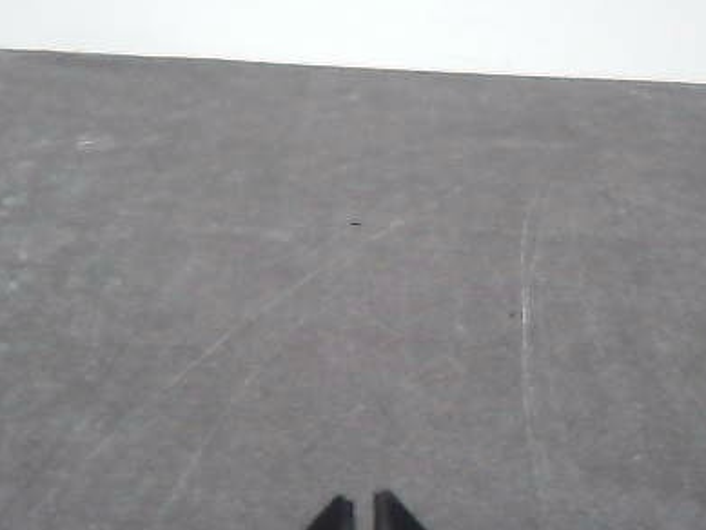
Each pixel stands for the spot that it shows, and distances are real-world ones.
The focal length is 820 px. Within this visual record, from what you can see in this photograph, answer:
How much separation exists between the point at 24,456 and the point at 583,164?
401 millimetres

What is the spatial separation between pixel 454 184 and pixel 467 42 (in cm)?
23.2

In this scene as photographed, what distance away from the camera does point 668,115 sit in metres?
0.650

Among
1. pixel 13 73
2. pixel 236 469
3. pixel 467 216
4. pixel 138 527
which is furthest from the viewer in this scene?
pixel 13 73

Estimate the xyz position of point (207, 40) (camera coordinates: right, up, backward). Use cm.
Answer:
(-11.9, 18.4, -69.5)

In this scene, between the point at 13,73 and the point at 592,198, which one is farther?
the point at 13,73

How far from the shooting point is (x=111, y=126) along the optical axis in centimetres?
56.0

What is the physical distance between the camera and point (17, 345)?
1.111 ft

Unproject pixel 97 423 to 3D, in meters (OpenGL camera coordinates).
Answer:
(-0.094, -0.059, -0.301)

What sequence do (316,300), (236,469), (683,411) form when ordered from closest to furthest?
(236,469)
(683,411)
(316,300)

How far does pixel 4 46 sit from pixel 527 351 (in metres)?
0.540

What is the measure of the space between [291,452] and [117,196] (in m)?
0.229

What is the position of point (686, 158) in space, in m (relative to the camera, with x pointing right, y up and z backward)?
(0.229, 0.072, -0.569)

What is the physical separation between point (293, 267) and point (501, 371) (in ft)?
0.398

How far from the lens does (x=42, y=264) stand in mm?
397

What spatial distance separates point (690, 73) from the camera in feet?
2.330

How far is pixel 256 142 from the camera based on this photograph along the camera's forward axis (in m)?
0.549

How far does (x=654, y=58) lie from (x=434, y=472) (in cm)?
53.3

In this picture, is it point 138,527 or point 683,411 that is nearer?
point 138,527

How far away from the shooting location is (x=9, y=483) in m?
0.272

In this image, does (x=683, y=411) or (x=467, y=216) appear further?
(x=467, y=216)

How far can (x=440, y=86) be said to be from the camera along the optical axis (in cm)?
68.2

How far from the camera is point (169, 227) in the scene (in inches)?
17.22
